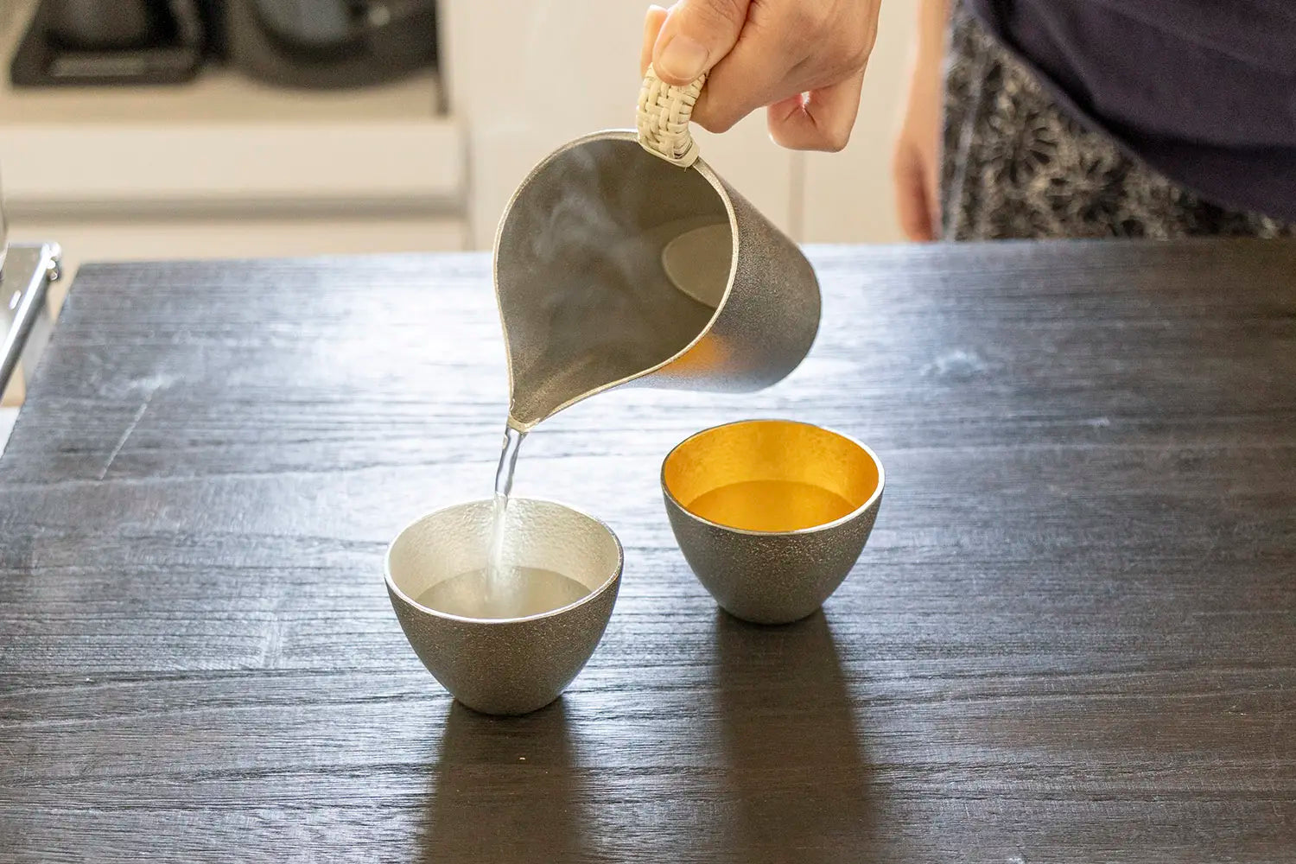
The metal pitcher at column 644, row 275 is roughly 3.9 inches across.
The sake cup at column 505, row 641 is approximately 2.7 inches in width.
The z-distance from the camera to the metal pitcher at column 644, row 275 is 30.1 inches.
